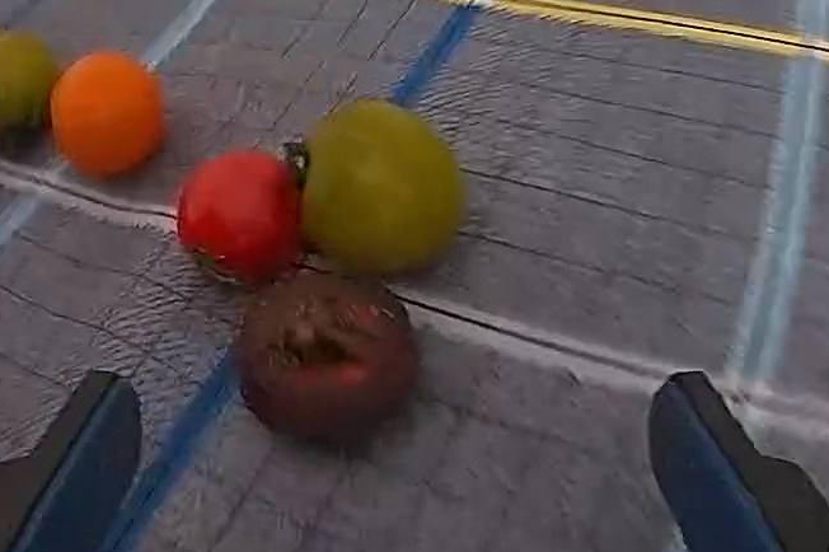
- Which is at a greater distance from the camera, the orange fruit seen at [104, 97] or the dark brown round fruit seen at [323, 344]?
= orange fruit
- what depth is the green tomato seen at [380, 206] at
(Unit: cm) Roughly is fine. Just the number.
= 15
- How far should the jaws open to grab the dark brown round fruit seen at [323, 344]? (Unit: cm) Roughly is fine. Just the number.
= 4
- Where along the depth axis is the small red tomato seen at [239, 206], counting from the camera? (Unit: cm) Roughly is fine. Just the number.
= 16
